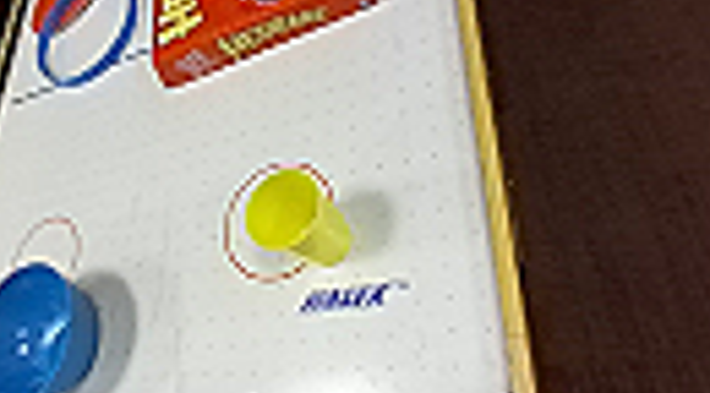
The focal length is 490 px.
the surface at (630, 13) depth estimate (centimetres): 124
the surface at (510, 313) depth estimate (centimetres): 35
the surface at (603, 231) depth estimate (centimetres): 108
